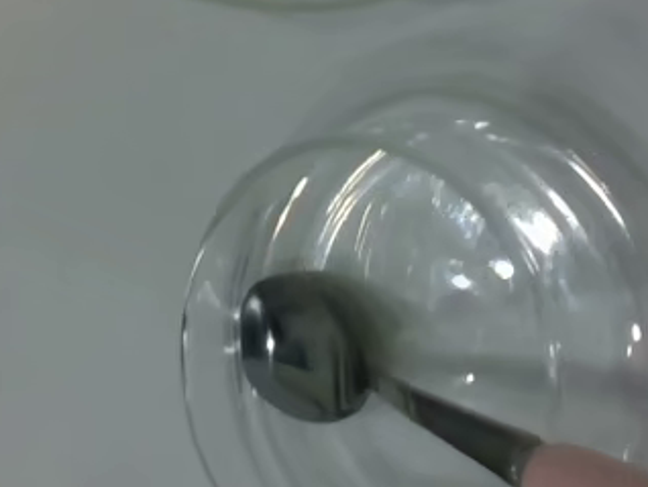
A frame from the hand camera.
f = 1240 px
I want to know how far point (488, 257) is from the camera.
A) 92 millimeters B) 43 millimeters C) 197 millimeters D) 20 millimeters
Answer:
C) 197 millimeters
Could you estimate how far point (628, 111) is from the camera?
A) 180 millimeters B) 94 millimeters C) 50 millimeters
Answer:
A) 180 millimeters
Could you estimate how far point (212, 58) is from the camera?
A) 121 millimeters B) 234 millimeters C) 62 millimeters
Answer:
B) 234 millimeters
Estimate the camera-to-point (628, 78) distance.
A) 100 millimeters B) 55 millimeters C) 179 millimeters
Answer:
C) 179 millimeters
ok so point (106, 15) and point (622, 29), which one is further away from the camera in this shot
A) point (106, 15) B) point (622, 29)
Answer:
A) point (106, 15)
